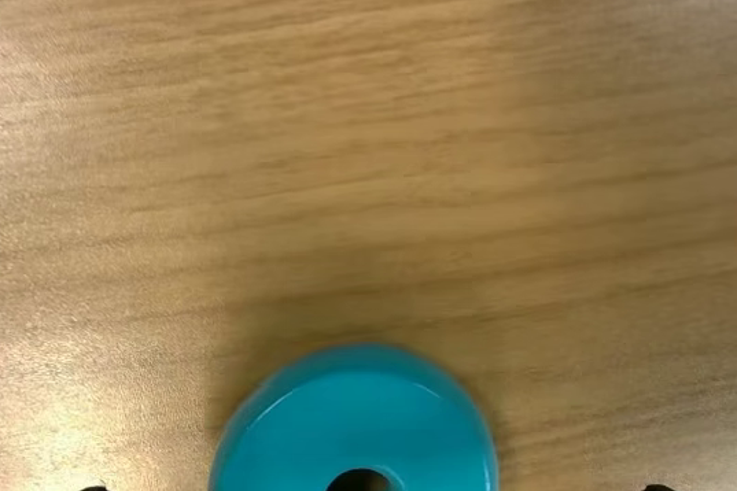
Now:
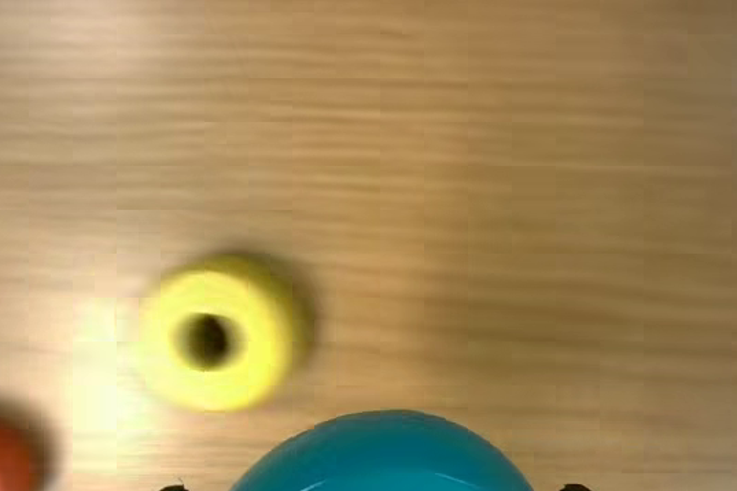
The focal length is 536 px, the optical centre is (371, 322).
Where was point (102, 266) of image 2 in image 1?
out of view
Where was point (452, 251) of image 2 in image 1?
[125, 199]
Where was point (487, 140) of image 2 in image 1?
[129, 22]
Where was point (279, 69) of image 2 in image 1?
out of view
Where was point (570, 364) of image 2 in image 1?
[350, 324]
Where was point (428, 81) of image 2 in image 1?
out of view
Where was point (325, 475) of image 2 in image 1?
moved
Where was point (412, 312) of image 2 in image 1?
[93, 301]
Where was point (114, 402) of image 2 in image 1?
out of view
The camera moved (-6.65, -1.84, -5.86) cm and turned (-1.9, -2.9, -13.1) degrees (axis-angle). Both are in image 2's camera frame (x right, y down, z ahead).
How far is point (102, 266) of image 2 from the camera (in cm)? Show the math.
Match in image 1: out of view, so can't triangulate
Depth by eye ≈ 17.6 cm
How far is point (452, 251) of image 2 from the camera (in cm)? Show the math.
Match in image 1: (125, 199)
Lens distortion: small
With the camera's turn undone = (125, 199) rotated by (1.9, 2.9, 13.1) degrees = (190, 134)
Parallax in x = 190 - 452 = -262 px
Pixels from centre = 190 - 371 = -181 px
Depth = (focal length · move right - pixels from centre · move ahead) / parallax = (536 · (-6.65) - (-181) · (-5.86)) / (-262) = (-3564.4 - 1060.66) / (-262) = -4625.06 / (-262) = 17.7 cm
